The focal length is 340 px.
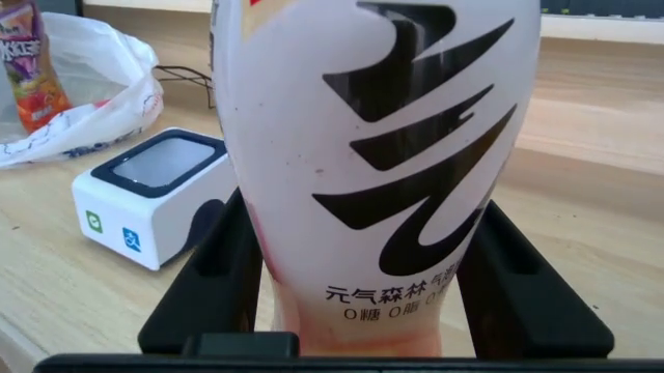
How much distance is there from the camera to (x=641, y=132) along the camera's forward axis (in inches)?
16.35

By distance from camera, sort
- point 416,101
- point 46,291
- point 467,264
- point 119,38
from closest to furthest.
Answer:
point 416,101 → point 467,264 → point 46,291 → point 119,38

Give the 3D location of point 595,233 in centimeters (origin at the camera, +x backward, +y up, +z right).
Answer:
(-32.6, -4.5, 25.5)

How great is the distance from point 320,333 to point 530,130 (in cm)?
48.9

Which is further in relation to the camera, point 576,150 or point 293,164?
point 576,150

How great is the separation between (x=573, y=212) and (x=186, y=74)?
0.73 metres

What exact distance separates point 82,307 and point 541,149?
54.7 cm

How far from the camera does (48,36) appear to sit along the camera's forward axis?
0.48 m

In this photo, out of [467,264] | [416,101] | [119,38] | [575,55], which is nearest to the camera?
[416,101]

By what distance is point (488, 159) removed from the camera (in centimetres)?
6.7

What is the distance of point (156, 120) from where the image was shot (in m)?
0.56

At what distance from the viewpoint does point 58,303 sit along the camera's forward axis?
24.3 centimetres

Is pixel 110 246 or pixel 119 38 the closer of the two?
pixel 110 246

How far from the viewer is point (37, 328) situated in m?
0.23

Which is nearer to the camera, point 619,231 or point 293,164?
point 293,164

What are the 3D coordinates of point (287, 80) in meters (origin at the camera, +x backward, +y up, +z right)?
(-0.055, 0.017, -0.007)

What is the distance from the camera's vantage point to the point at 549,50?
0.42 m

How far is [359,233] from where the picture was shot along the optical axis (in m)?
0.07

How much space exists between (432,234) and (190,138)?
302mm

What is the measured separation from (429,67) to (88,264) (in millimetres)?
317

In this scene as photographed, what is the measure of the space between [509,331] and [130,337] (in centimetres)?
23.5

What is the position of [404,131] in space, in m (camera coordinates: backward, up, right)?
(-0.058, 0.010, 0.012)

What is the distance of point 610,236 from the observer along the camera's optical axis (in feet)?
1.06
